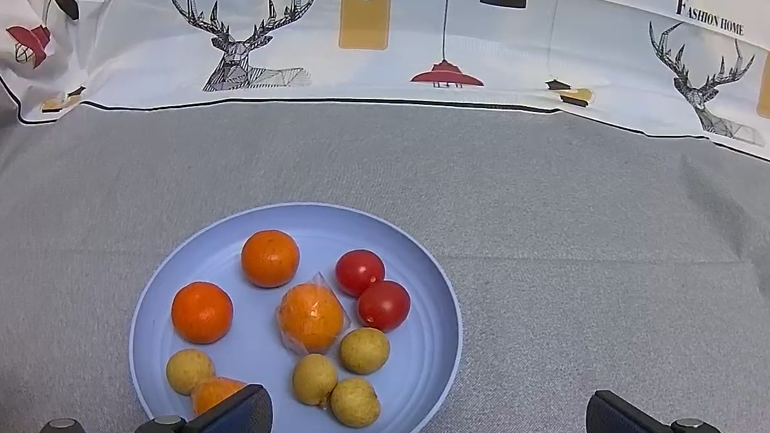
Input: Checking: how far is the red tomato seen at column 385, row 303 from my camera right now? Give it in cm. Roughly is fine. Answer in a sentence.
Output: The estimated depth of the red tomato seen at column 385, row 303 from the camera is 29 cm.
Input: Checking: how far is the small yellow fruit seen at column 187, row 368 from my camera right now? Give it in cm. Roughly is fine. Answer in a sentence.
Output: The estimated depth of the small yellow fruit seen at column 187, row 368 from the camera is 25 cm.
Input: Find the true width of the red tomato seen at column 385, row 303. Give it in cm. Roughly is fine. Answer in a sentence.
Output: The true width of the red tomato seen at column 385, row 303 is 3 cm.
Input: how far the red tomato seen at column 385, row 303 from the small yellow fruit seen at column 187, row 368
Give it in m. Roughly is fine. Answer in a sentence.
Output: A string stretched from the red tomato seen at column 385, row 303 to the small yellow fruit seen at column 187, row 368 would measure 0.12 m.
